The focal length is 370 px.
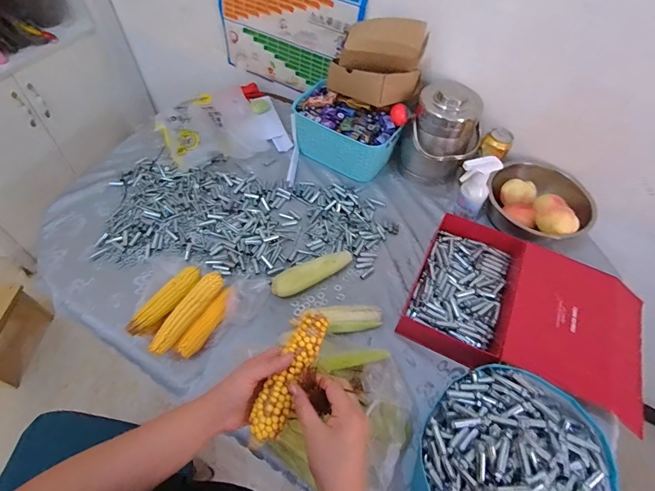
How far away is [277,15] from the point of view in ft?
3.395

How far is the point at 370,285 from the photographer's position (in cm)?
83.9

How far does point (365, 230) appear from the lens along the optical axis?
917 millimetres

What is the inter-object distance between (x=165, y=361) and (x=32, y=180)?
1.242 m

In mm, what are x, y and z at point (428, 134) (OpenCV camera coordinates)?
(244, -274, 935)

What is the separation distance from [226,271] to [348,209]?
34.2 cm

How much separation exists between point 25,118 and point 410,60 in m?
1.372

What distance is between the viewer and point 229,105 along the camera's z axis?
1059 millimetres

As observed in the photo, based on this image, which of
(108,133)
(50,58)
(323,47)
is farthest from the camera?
(108,133)

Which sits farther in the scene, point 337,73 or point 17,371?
point 17,371

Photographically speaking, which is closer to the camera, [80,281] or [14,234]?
[80,281]

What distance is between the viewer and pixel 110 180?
94.4cm

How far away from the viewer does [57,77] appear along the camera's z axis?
4.193ft

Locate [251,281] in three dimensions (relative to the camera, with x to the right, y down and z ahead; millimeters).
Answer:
(-166, 77, 776)

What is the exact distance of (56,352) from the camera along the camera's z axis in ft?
4.452

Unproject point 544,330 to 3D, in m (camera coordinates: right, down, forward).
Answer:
(0.408, 0.161, 0.743)

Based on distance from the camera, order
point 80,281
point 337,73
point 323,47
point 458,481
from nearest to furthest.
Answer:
point 458,481 → point 80,281 → point 337,73 → point 323,47

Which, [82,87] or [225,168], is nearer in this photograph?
[225,168]

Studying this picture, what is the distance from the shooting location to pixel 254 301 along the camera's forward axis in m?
0.769

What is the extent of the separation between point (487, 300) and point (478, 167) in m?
0.287

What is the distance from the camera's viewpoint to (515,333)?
737 millimetres

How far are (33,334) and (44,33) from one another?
3.781 feet

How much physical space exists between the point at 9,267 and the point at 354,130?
1614 mm
